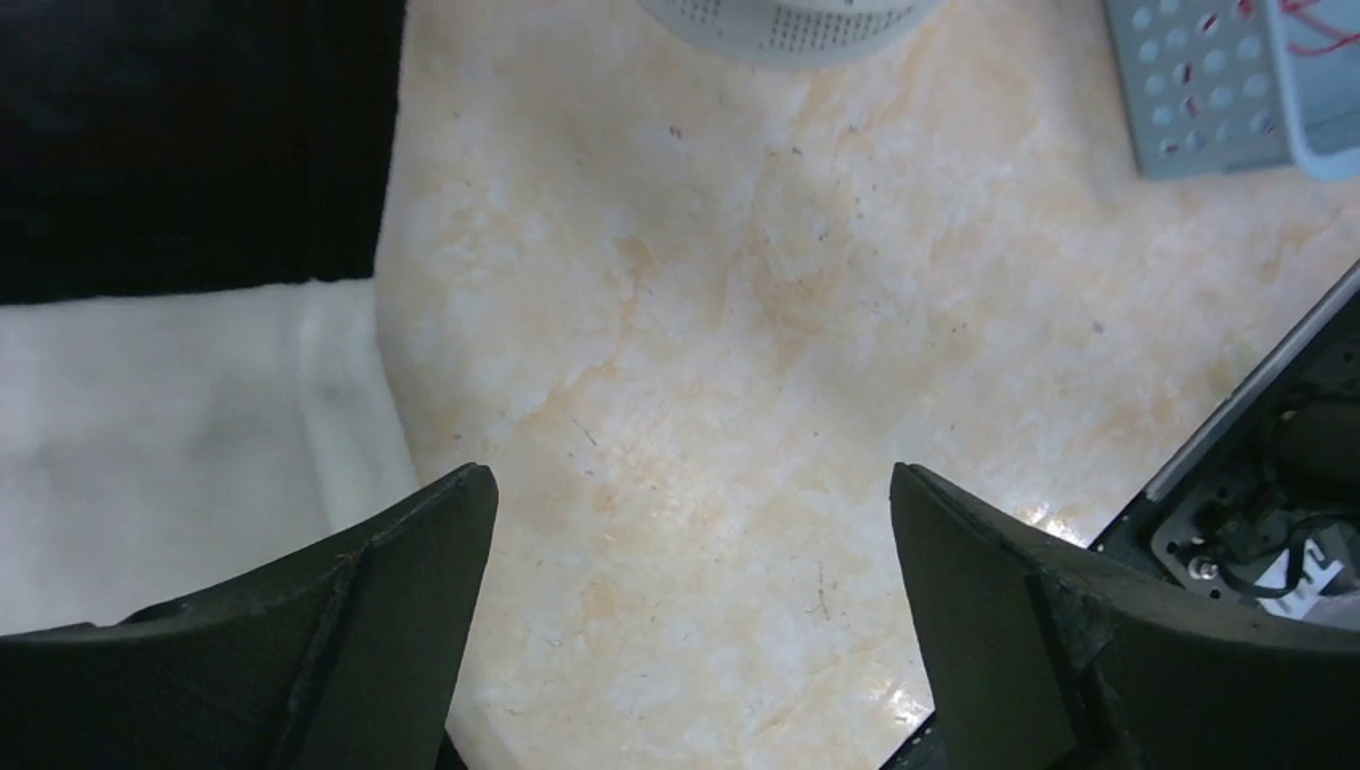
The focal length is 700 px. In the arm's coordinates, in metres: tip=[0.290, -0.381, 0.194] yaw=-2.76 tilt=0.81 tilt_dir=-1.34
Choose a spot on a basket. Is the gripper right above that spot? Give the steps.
Basket: pixel (1238, 79)
Going straight down, the gripper lands at: (630, 402)
Gap right in the image ≈ 0.242 m
Gap up in the image ≈ 0.135 m
Image right, in the arm's axes = (cos(yaw), sin(yaw)) = (cos(-2.76), sin(-2.76)) = (-0.928, -0.372)
Image up, in the arm's axes = (-sin(yaw), cos(yaw)) = (0.372, -0.928)
Move = gap right × image right + gap up × image up = 0.242 × (-0.928, -0.372) + 0.135 × (0.372, -0.928) = (-0.174, -0.215) m
New position = tip + move = (0.290, -0.381) + (-0.174, -0.215) = (0.116, -0.596) m
Distance to move = √((-0.174)² + (-0.215)²) = 0.277 m
Lined up (within 0.02 m)? 0.277 ≥ 0.02, so no
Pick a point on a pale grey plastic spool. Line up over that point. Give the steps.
Pale grey plastic spool: pixel (786, 36)
Going straight down, the gripper lands at: (630, 402)
Gap right in the image ≈ 0.070 m
Gap up in the image ≈ 0.166 m
Image right, in the arm's axes = (cos(yaw), sin(yaw)) = (cos(-2.76), sin(-2.76)) = (-0.928, -0.372)
Image up, in the arm's axes = (-sin(yaw), cos(yaw)) = (0.372, -0.928)
Move = gap right × image right + gap up × image up = 0.070 × (-0.928, -0.372) + 0.166 × (0.372, -0.928) = (-0.003, -0.180) m
New position = tip + move = (0.290, -0.381) + (-0.003, -0.180) = (0.287, -0.561) m
Distance to move = √((-0.003)² + (-0.180)²) = 0.180 m
Lined up to begin with (within 0.02 m)? 0.180 ≥ 0.02, so no
